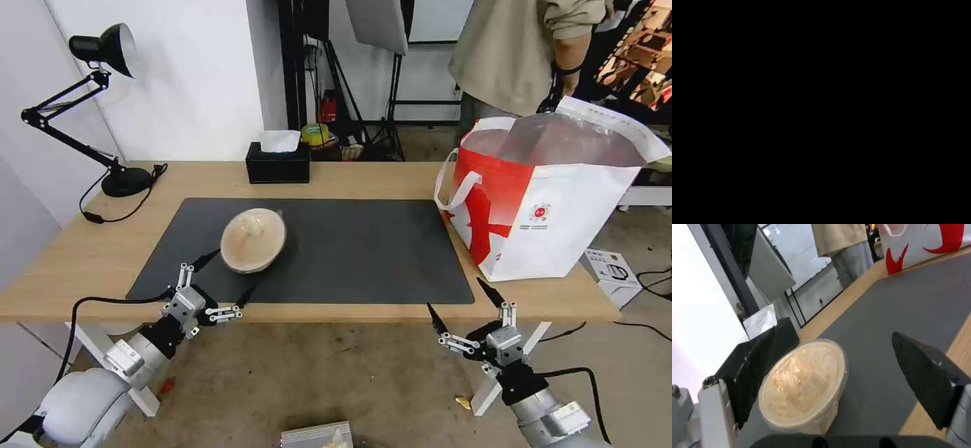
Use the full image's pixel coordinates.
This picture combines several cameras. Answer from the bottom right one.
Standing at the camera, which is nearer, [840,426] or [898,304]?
[840,426]

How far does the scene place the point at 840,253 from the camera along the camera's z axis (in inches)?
48.24

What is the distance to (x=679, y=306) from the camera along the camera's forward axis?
1.869 ft

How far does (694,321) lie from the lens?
0.592m

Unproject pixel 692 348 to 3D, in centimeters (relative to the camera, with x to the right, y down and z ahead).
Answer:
(-51.2, 3.4, 59.2)

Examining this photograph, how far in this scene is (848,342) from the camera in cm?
42.6

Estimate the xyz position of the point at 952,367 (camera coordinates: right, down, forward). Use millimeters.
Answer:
(70, 12, 80)

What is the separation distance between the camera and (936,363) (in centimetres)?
8.2

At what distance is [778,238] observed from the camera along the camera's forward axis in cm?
283.6

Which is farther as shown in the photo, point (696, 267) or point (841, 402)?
point (696, 267)

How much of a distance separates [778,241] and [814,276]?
0.854 m

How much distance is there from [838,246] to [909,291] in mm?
817

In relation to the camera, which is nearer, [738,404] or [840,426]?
[738,404]

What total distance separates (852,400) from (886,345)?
0.125m

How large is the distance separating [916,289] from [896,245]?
0.195 meters

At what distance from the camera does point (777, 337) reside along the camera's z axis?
1.934 feet

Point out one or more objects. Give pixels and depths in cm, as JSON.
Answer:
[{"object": "bowl", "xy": [804, 384], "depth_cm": 33.1}]

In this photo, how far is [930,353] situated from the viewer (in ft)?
0.292
